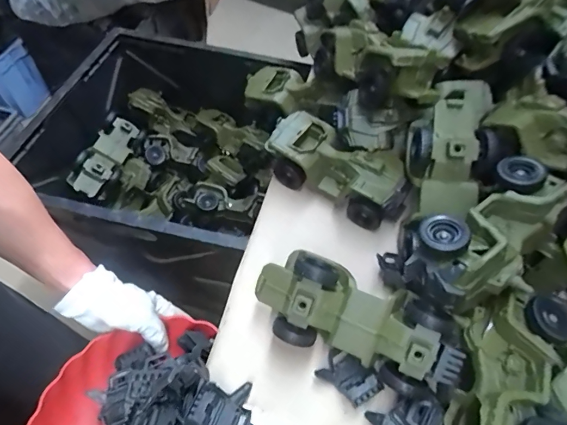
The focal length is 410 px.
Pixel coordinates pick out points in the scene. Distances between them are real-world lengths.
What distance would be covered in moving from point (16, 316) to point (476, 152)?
2.073ft

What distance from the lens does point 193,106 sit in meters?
0.91

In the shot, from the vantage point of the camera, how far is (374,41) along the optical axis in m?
0.49

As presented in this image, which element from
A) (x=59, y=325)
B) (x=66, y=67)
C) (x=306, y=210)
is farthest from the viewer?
(x=66, y=67)

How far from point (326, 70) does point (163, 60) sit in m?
0.44

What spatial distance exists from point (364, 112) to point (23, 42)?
1.45m

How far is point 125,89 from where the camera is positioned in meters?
0.88

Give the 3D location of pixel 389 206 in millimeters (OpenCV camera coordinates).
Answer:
(125, -7, 478)

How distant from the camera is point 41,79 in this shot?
1476 mm

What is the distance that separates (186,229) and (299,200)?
159mm

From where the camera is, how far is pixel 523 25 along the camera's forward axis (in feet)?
1.47

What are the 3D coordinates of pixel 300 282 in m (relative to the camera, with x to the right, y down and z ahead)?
(0.017, 0.068, 0.396)

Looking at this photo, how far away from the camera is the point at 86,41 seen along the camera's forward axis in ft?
4.72

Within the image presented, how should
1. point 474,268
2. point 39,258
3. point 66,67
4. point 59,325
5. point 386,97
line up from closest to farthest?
point 474,268 → point 39,258 → point 386,97 → point 59,325 → point 66,67

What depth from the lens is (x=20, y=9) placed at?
119.6 centimetres

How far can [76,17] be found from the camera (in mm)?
1233

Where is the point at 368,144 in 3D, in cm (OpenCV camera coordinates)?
(10.7, -8.6, 50.9)

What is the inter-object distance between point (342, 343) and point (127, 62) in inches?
29.68

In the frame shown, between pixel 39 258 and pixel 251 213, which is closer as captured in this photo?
pixel 39 258

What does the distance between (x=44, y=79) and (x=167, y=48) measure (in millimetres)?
939

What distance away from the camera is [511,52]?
0.47 meters

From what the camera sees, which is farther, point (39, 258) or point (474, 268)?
point (39, 258)
